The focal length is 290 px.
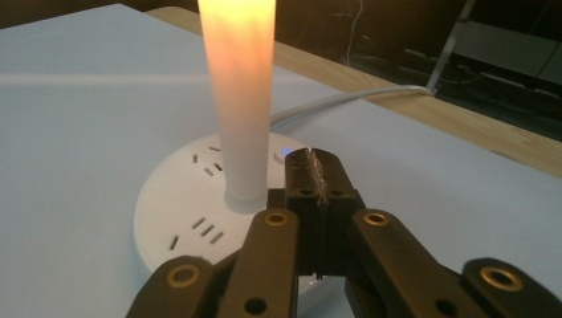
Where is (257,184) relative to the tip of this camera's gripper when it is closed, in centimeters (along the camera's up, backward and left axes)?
(-0.6, -2.5, 2.0)

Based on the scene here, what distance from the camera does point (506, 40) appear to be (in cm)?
126.3

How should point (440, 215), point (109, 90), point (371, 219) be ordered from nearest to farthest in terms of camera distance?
point (371, 219)
point (440, 215)
point (109, 90)

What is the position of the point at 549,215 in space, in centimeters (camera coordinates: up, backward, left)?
(-3.9, -19.8, -18.6)

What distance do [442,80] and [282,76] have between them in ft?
5.499

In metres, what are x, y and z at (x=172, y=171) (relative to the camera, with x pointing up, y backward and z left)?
(-0.007, -0.164, 0.061)

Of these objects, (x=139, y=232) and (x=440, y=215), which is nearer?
(x=139, y=232)

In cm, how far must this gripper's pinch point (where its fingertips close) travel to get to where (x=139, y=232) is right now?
8.4

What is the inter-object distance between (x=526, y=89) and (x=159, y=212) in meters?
1.996

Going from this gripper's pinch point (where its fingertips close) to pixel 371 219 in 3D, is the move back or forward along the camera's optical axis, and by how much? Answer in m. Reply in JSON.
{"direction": "back", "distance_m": 0.042}

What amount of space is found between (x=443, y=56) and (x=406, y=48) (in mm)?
227

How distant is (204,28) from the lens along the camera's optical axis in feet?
0.284

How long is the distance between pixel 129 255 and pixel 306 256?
0.123 metres

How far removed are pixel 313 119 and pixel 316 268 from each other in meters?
0.192

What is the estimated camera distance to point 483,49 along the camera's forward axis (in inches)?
51.98

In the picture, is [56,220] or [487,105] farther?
[487,105]

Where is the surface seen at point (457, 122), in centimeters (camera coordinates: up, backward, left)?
(3.9, -31.1, -19.3)

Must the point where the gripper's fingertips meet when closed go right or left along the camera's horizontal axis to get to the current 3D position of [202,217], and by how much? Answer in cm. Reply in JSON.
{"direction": "left", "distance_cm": 4.8}

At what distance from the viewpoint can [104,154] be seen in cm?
21.2

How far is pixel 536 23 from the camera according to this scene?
3.883ft

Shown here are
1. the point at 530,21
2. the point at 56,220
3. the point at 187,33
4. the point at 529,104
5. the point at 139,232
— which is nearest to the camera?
the point at 139,232

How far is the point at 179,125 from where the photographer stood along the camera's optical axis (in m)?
0.242

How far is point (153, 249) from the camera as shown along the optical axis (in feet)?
0.427

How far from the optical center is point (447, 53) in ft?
4.422

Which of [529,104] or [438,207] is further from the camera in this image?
[529,104]

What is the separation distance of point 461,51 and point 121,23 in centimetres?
148.3

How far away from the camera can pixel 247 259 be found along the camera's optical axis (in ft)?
0.186
